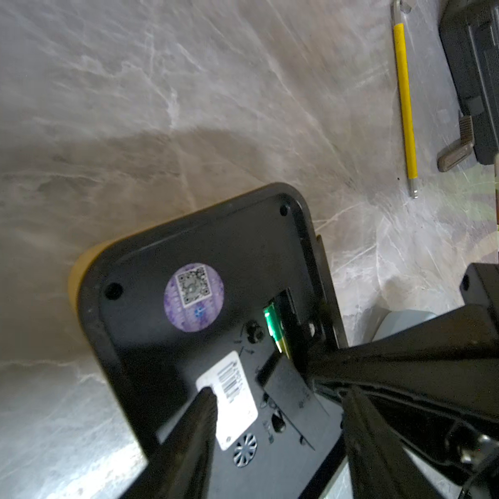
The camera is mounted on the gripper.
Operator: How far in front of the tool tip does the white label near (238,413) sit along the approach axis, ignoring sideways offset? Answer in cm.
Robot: 1.1 cm
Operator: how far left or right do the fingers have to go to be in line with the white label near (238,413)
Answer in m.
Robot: left: 0.017 m
